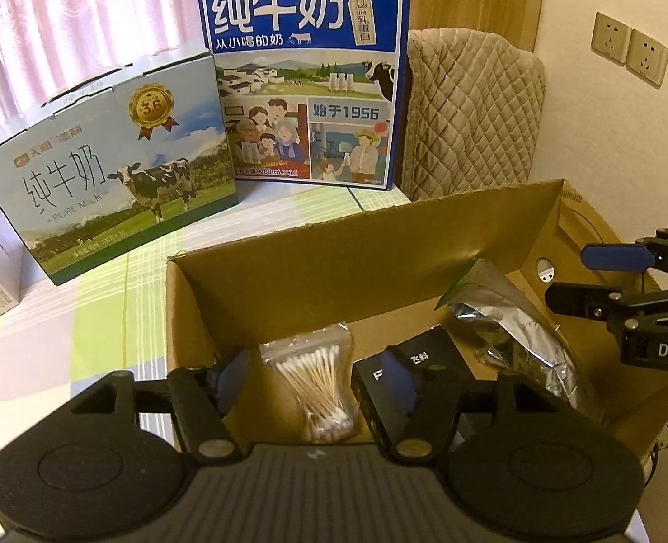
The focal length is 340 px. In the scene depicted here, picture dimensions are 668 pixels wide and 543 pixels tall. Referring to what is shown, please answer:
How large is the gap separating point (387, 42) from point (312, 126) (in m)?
0.138

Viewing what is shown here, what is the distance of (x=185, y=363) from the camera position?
0.512 ft

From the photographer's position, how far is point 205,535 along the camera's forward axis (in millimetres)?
37

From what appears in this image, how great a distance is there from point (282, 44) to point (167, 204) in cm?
22.4

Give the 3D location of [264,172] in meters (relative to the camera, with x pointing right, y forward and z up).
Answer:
(-0.094, 0.440, 0.136)

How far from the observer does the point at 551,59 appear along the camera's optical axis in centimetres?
51.4

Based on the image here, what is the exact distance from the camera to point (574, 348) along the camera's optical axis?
0.919 ft

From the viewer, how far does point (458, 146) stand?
542 mm

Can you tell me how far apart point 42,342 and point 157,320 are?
0.163 m

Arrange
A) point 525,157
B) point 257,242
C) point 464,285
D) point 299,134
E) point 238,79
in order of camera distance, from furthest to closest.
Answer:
point 525,157, point 299,134, point 238,79, point 464,285, point 257,242

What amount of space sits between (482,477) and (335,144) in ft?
1.308

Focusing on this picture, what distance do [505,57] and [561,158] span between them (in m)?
0.276

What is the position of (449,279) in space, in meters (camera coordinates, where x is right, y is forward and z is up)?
(0.111, 0.311, -0.008)

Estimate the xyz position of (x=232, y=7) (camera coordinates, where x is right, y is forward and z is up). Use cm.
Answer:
(-10.6, 26.9, 28.6)

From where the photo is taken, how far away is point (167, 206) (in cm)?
35.8

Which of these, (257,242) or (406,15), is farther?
(406,15)

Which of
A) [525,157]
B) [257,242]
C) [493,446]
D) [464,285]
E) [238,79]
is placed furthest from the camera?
[525,157]

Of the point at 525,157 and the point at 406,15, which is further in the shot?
the point at 525,157

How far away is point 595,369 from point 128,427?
1.201 ft

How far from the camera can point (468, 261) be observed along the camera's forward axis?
29.7 cm

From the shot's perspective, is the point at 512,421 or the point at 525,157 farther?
the point at 525,157

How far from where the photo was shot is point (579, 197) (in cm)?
24.2

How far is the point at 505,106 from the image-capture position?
55.0cm
